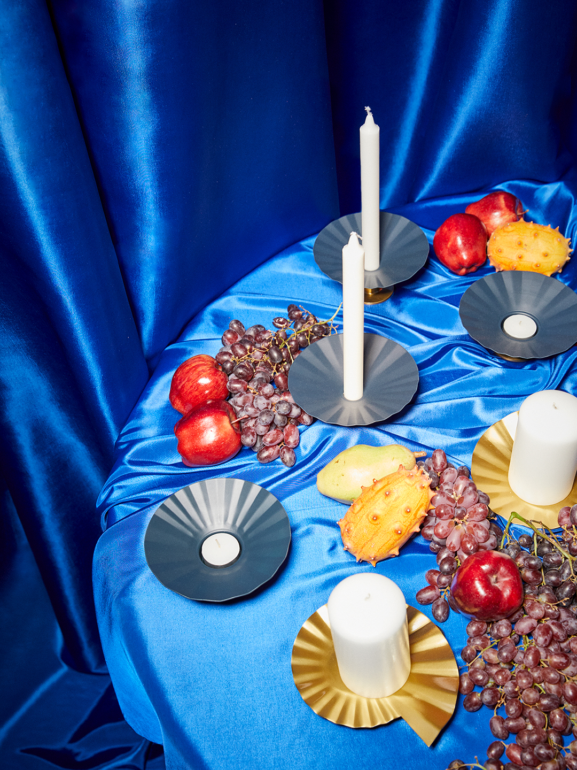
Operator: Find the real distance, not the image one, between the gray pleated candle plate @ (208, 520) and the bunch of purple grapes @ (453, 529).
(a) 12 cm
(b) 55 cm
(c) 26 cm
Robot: c
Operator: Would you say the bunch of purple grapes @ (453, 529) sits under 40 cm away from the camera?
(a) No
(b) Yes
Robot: a
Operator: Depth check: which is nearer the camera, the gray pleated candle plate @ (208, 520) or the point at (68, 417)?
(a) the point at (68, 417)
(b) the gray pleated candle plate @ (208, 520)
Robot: b
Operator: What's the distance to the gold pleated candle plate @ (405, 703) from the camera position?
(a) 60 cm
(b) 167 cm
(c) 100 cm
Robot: c
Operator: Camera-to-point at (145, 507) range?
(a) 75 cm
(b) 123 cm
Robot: b
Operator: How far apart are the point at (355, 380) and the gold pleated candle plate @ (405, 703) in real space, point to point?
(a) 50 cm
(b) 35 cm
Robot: b
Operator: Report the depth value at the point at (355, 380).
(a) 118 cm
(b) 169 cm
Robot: a
